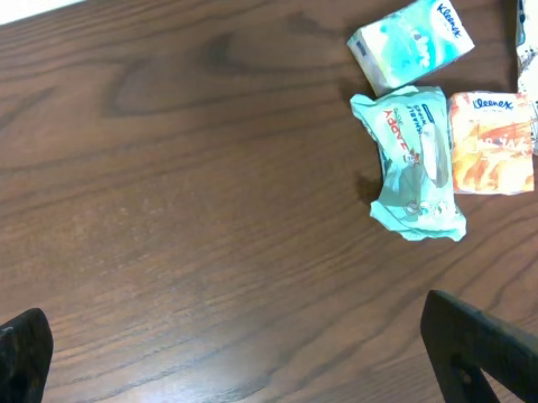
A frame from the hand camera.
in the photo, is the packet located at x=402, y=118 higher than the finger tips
Yes.
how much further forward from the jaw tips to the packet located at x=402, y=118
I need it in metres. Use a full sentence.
Depth-wise, along the approach, the packet located at x=402, y=118 lies in front of the fingers by 0.187 m.
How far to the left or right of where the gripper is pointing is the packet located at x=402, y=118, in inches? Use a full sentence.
Relative to the jaws, the side-to-side position of the packet located at x=402, y=118 is 4.9 in to the right.
